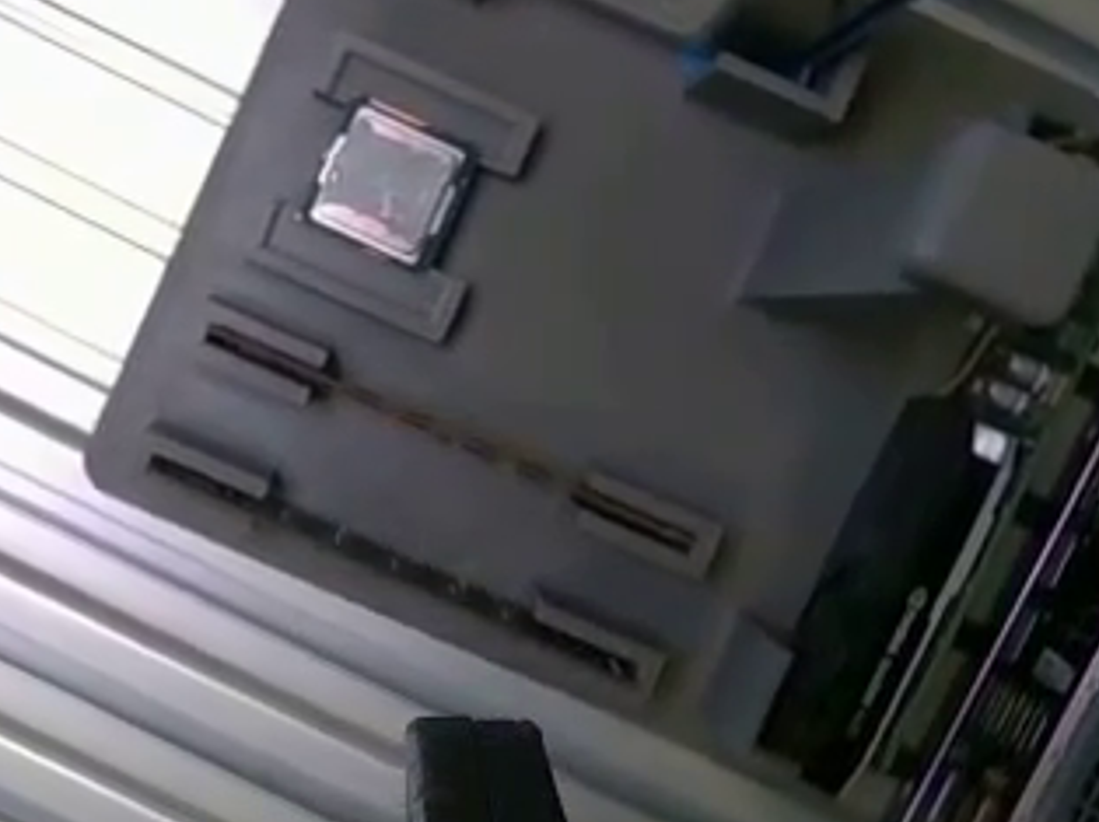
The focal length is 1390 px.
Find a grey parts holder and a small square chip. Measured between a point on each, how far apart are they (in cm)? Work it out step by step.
Grey parts holder: at (533, 442), depth ≈ 36.7 cm
Small square chip: at (386, 190), depth ≈ 35.6 cm
Gap across the image ≈ 7.6 cm
Depth gap = 36.7 - 35.6 = 1.1 cm
Distance = √(gap across the image² + depth gap²) = √(7.6² + 1.1²) = 7.7 cm
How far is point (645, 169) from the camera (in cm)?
36.8
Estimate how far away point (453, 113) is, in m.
0.36
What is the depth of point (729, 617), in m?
0.37
